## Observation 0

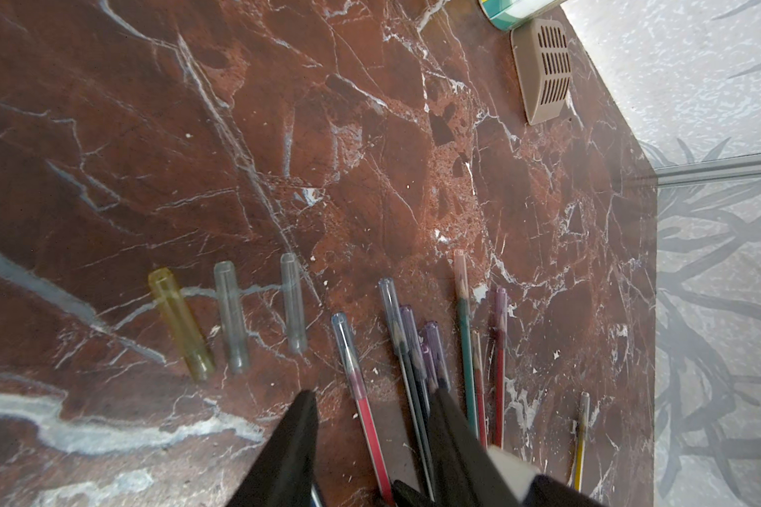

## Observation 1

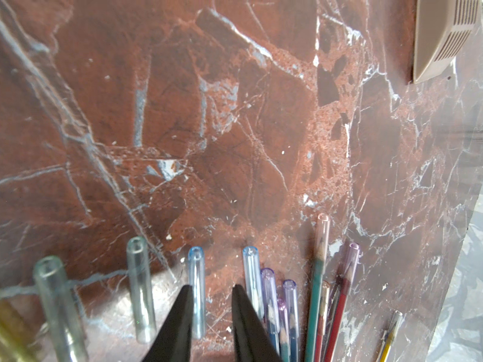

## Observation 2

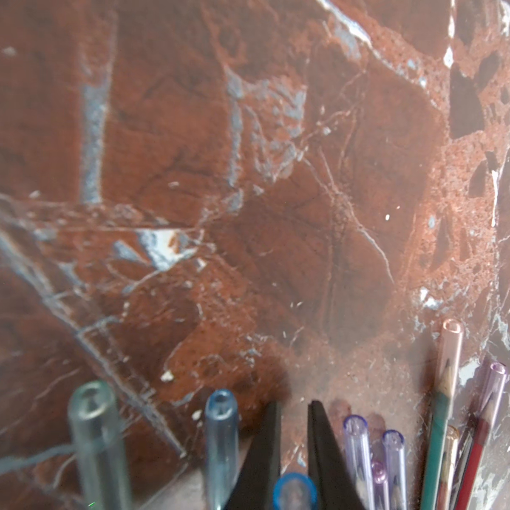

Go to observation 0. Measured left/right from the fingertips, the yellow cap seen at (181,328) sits 8.0cm to the left.
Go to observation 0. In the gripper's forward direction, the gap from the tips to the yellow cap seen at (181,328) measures 4.4cm.
